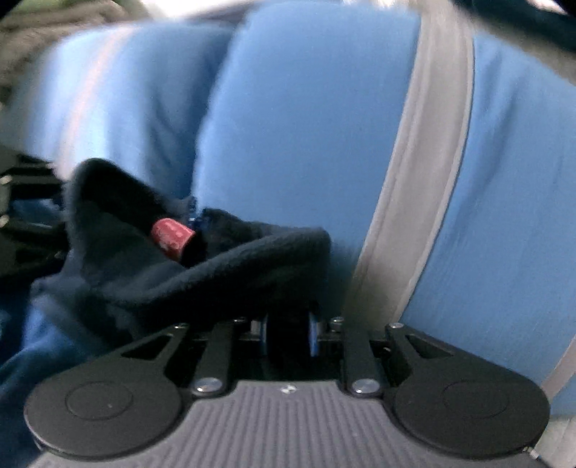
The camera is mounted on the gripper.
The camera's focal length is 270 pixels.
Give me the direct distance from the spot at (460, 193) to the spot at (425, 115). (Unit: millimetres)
approximately 55 mm
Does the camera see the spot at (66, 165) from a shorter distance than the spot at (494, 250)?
no
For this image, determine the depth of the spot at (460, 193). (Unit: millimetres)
approximately 141 mm
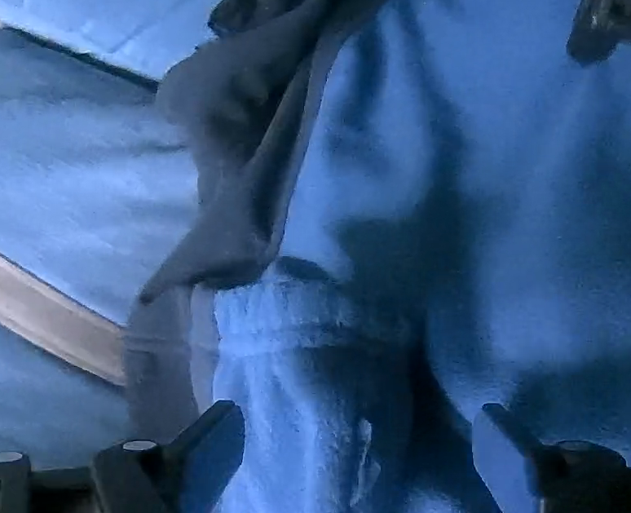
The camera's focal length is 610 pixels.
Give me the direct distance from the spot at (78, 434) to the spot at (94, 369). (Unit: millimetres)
approximately 54 mm
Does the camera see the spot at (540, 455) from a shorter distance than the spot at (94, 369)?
yes
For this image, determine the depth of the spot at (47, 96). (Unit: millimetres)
approximately 422 mm
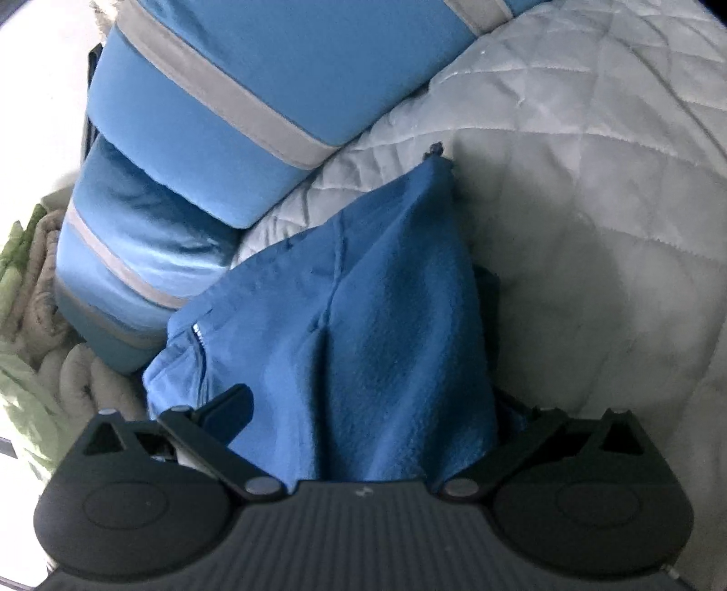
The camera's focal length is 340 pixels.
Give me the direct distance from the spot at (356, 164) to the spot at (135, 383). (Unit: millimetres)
approximately 790 mm
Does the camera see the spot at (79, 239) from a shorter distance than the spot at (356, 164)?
no
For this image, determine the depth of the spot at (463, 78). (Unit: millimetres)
approximately 185 mm
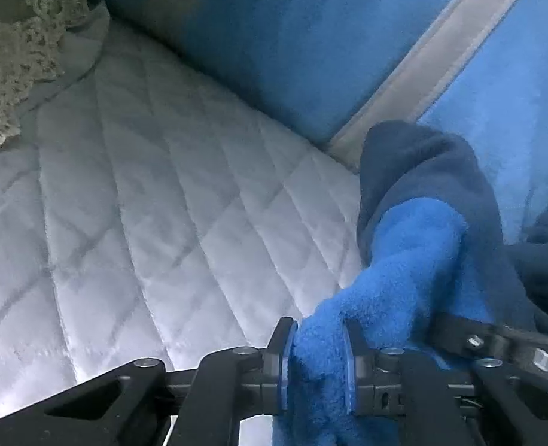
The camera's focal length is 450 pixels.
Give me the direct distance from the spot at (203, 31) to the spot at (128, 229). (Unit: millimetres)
approximately 199 mm
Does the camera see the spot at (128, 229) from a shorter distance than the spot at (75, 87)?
yes
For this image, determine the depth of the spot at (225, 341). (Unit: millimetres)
approximately 208 mm
